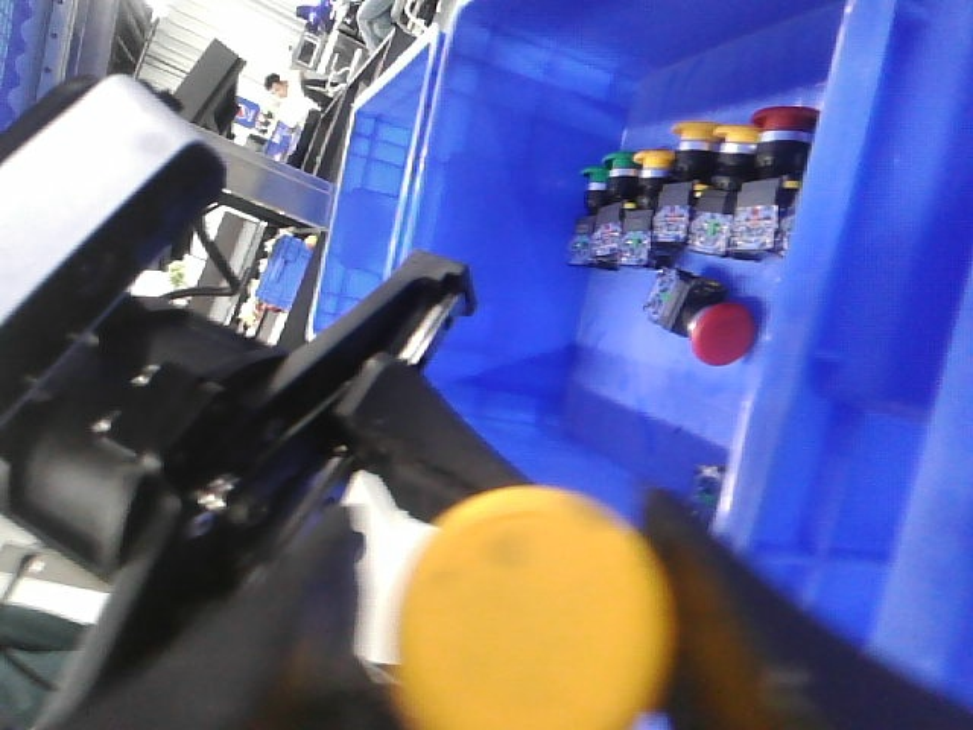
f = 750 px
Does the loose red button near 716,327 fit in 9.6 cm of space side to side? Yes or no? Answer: Yes.
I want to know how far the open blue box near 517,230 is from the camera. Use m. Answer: Approximately 0.595 m.
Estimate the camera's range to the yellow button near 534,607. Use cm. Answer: I'd estimate 9.9 cm.
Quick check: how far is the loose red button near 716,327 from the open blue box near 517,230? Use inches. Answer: It comes to 8.4 in.
